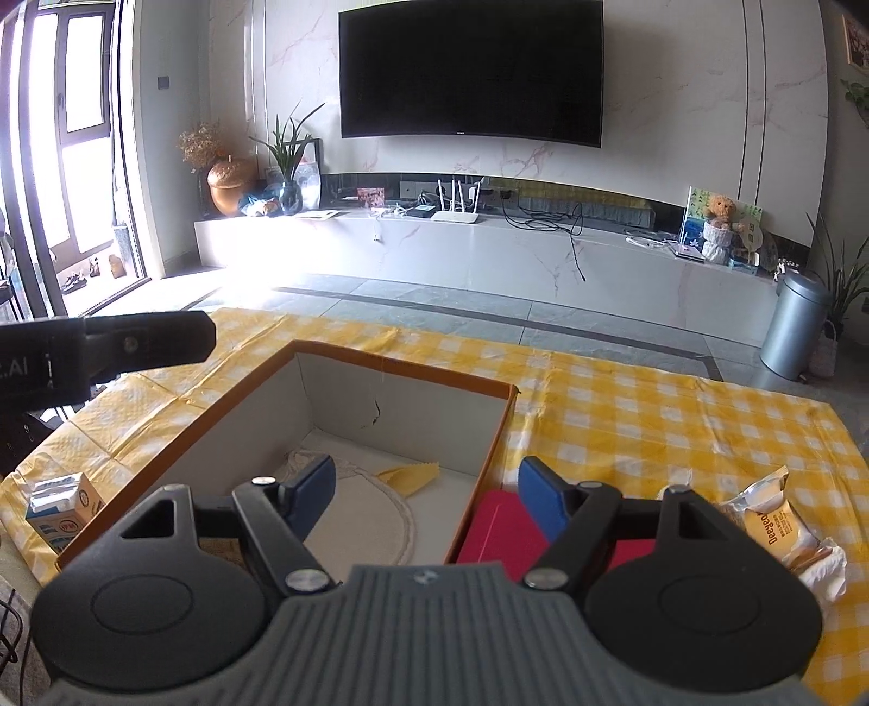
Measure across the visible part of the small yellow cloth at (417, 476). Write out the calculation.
True size ≈ 4.9 cm
Edges: (388, 486), (439, 470)
Size in pixels = √((439 − 388)² + (486 − 470)²) = 53 px
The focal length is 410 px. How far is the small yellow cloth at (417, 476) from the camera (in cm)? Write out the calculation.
Distance from the camera = focal length × true size ÷ size in pixels = 410 × 4.9 ÷ 53 = 37.9 cm
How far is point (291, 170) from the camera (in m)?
1.835
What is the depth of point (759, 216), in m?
1.270
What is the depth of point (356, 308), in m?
1.624
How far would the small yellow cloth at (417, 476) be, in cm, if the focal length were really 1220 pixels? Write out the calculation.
Distance from the camera = focal length × true size ÷ size in pixels = 1220 × 4.9 ÷ 53 = 112.8 cm
